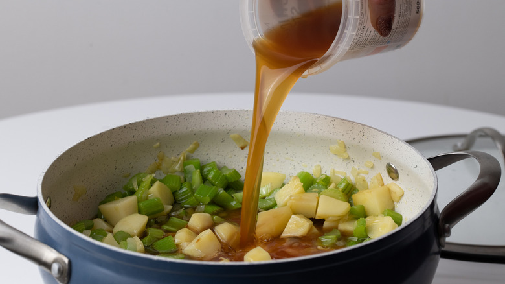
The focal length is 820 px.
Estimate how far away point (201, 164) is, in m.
0.757
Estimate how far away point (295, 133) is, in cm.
73.9
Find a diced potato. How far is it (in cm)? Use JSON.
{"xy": [374, 200], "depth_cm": 67.4}
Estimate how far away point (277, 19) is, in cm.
68.0
